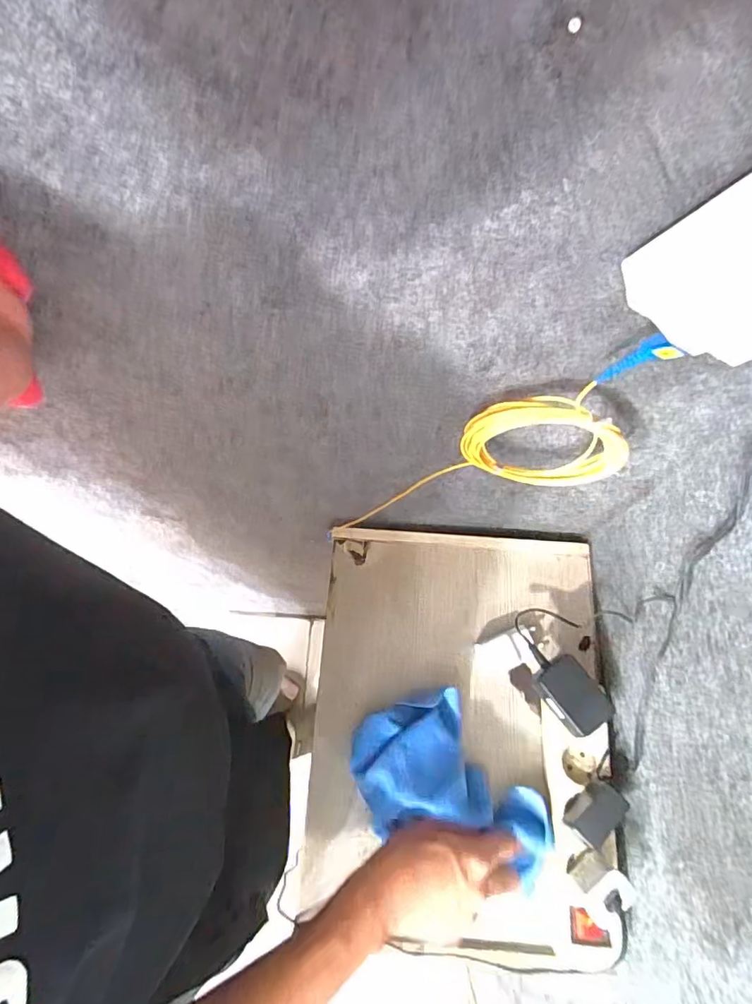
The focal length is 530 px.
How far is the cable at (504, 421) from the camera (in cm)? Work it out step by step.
Edges: (340, 526), (684, 353)
Real span: about 30.4 cm
Span in pixels = sqrt((684 - 340)^2 + (526 - 353)^2) = 385 px
Distance from the camera = focal length * real span / span in pixels = 530 * 30.4 / 385 = 41.8 cm
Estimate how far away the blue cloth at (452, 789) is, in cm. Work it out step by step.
Edges: (381, 709), (526, 891)
Real span: about 21.7 cm
Span in pixels = sqrt((526 - 381)^2 + (891 - 709)^2) = 233 px
Distance from the camera = focal length * real span / span in pixels = 530 * 21.7 / 233 = 49.4 cm
